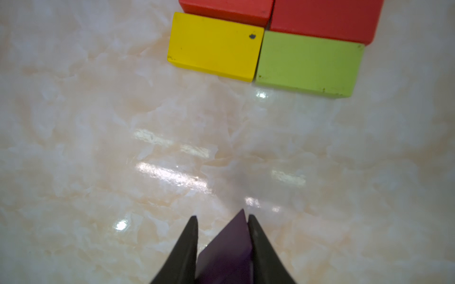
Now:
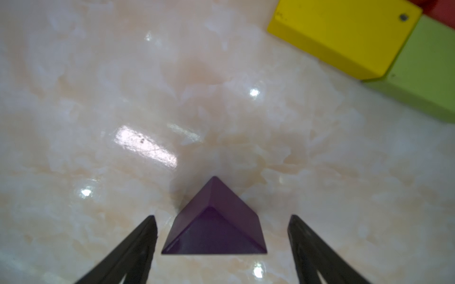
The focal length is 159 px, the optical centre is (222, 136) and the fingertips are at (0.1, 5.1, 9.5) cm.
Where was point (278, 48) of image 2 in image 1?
[187, 75]
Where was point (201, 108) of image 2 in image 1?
[145, 130]
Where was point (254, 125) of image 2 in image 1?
[185, 134]
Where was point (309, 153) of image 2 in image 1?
[233, 147]
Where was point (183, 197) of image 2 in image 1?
[147, 199]
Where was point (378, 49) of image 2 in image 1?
[243, 61]
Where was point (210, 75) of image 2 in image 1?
[146, 104]
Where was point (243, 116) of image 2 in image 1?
[176, 129]
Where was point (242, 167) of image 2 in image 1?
[185, 167]
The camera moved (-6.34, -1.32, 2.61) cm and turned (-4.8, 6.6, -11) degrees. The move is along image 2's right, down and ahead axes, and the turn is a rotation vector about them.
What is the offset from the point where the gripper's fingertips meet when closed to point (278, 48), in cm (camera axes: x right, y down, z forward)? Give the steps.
Same point in image 1: (187, 75)
Lens distortion: small
With the camera's turn undone = (187, 75) rotated by (4.8, -6.6, 11) degrees = (180, 49)
Shift in x = 180 - 278 = -98 px
Pixels from centre = 180 - 222 = -42 px
Depth = (focal length · move right - pixels from centre · move ahead) / shift = (159 · (-6.34) - (-42) · 2.61) / (-98) = (-1008.06 - (-109.62)) / (-98) = -898.44 / (-98) = 9.2 cm
Right of the camera ≈ 3.3 cm
Down from the camera ≈ -4.7 cm
From the fingertips = (right, down, depth) - fingertips = (3.3, -4.7, 9.2) - (0.1, 5.1, 9.5) = (3.2, -9.8, -0.3) cm
Would the fingertips close on that exact spot? no
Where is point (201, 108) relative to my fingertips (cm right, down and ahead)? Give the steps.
Same point in image 1: (145, 130)
Lens distortion: small
With the camera's turn undone = (145, 130) rotated by (4.8, -6.6, 11) degrees = (124, 98)
Shift in x = 124 - 201 = -77 px
Pixels from centre = 124 - 222 = -98 px
Depth = (focal length · move right - pixels from centre · move ahead) / shift = (159 · (-6.34) - (-98) · 2.61) / (-77) = (-1008.06 - (-255.78)) / (-77) = -752.28 / (-77) = 9.8 cm
Right of the camera = (x - centre x) · depth / focal length = (201 - 222) · 9.8 / 159 = -1.3 cm
Down from the camera = (y - centre y) · depth / focal length = (108 - 136) · 9.8 / 159 = -1.7 cm
From the fingertips = (right, down, depth) - fingertips = (-1.3, -1.7, 9.8) - (0.1, 5.1, 9.5) = (-1.4, -6.8, 0.3) cm
Would the fingertips close on that exact spot? no
